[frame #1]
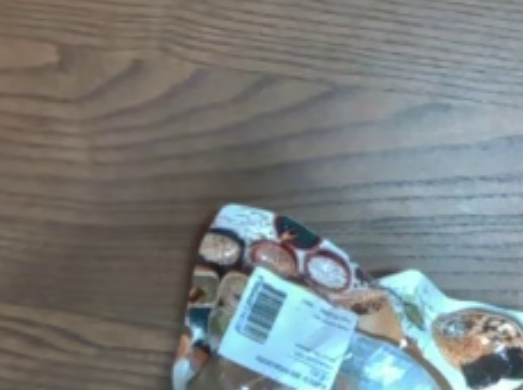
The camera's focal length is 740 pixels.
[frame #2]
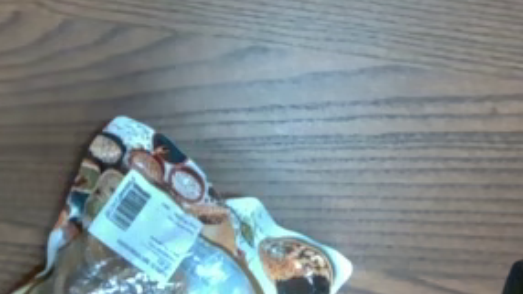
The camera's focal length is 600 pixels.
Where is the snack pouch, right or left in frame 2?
left
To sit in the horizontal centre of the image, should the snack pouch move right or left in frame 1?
left
